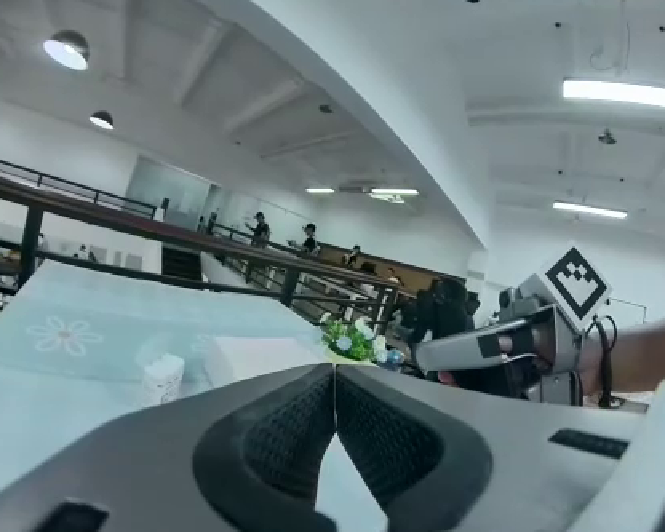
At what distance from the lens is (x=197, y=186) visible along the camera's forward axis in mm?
5806

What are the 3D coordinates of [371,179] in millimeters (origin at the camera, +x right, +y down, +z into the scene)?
(1003, -2201, 5853)

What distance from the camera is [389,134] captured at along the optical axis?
1.802 meters

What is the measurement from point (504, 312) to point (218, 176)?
6.877 metres

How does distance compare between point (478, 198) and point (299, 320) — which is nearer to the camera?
point (299, 320)

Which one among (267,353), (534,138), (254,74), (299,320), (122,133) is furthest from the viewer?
(122,133)

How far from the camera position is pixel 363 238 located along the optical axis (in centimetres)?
638.8

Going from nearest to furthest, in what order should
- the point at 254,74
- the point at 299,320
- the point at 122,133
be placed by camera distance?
the point at 299,320
the point at 254,74
the point at 122,133

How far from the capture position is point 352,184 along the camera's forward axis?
19.605 feet

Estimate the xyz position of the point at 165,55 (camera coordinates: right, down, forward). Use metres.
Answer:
(-3.089, -3.786, 2.915)

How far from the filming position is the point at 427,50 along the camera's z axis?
6.024 ft

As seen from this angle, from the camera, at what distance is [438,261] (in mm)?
5414

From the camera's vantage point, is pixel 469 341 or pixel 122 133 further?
pixel 122 133

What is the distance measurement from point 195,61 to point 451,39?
418.8 centimetres

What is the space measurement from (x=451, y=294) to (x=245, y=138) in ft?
20.753

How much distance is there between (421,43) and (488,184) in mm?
3179

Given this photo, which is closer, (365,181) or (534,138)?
(534,138)

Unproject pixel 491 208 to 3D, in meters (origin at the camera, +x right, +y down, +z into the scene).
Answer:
(3.370, -1.175, 4.455)

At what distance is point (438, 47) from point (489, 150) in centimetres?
211.3

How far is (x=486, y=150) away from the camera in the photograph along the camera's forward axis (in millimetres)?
3386

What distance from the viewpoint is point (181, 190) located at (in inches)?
219.74

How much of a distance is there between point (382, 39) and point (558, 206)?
3.762 metres

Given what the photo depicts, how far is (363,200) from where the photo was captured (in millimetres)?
6487
